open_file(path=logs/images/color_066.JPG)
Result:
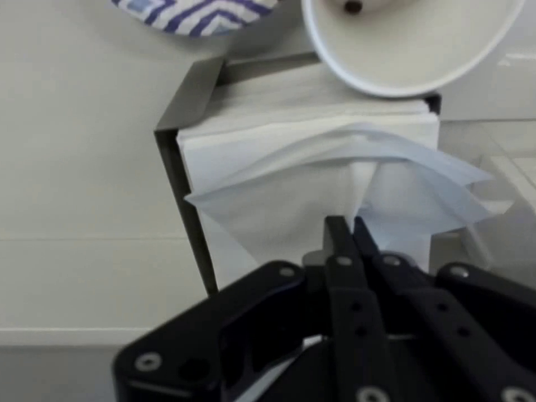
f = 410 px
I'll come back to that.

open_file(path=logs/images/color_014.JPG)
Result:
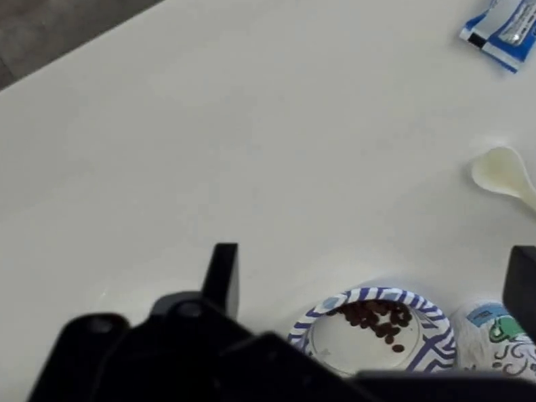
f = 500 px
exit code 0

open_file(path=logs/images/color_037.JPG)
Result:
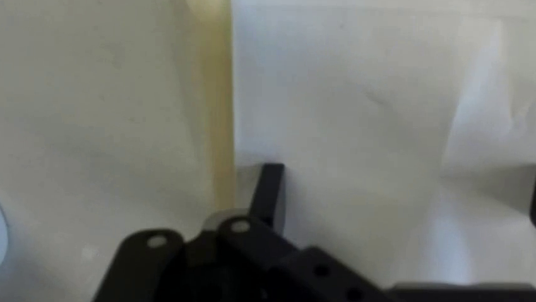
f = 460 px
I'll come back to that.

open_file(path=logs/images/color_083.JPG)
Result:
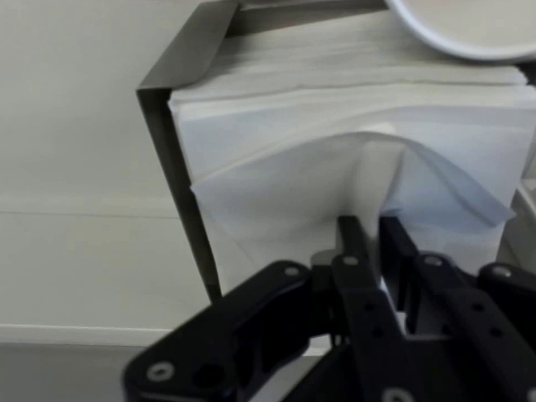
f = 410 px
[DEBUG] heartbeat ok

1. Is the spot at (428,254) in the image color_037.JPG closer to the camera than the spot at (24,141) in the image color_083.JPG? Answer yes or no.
yes
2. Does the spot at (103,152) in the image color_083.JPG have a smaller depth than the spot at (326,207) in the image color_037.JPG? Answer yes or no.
no
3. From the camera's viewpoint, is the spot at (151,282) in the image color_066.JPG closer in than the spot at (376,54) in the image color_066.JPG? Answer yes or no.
no
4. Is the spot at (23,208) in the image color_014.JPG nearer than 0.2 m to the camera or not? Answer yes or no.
no
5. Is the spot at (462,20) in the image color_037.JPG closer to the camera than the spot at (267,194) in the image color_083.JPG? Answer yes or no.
yes
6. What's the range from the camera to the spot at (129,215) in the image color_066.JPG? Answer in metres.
0.375
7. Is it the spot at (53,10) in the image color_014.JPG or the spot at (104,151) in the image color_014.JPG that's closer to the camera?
spot at (104,151) in the image color_014.JPG
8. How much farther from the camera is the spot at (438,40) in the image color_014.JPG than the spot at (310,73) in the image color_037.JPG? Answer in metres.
0.201
